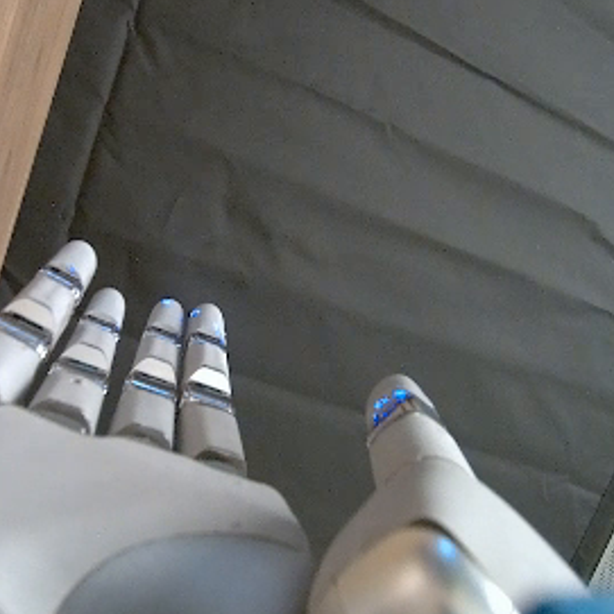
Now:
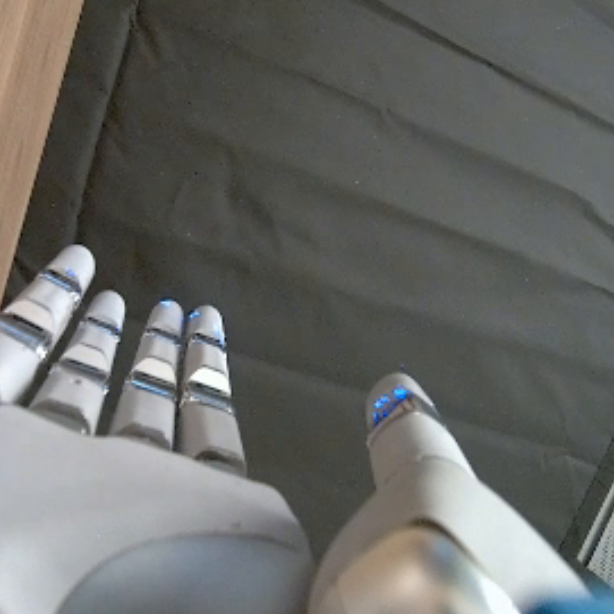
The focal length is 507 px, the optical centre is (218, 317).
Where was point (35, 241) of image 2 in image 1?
[23, 251]
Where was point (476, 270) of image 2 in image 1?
[480, 291]
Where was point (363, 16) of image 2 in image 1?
[368, 29]
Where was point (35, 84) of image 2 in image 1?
[25, 89]
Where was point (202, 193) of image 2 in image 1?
[199, 206]
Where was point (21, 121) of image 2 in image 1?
[10, 127]
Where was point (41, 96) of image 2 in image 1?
[33, 101]
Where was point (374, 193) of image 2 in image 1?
[377, 210]
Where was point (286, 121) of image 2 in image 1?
[287, 134]
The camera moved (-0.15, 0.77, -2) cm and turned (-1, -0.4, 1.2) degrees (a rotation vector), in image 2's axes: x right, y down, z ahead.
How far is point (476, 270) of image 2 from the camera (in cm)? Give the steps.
Same point in image 1: (480, 291)
Lens distortion: small
Without the rotation = (480, 291) rotated by (1, 0.4, -1.2) degrees = (484, 276)
Shift in x = 484 − 476 = 8 px, too small to triangulate
Depth ≈ 61.3 cm
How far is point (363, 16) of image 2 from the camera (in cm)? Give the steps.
Same point in image 1: (368, 29)
Lens distortion: small, but non-square pixels can throw off triangulation
Depth ≈ 53.9 cm
